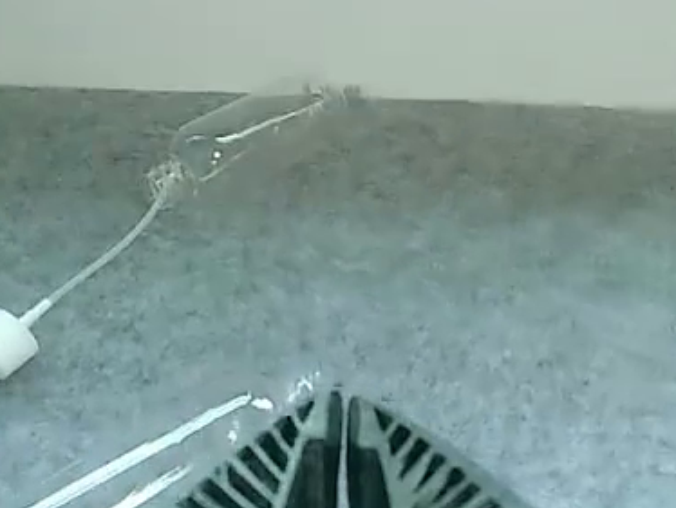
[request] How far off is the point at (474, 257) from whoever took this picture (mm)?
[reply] 373 millimeters
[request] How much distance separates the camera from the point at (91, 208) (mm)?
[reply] 401 millimeters
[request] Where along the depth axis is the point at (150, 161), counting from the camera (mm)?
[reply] 430 millimeters
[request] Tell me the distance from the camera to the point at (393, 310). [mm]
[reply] 348 millimeters
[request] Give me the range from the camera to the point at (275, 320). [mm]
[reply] 344 millimeters
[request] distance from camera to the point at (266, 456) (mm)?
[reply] 115 millimeters
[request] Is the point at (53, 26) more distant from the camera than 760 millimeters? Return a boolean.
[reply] False
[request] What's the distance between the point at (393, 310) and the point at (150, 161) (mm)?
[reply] 162 millimeters
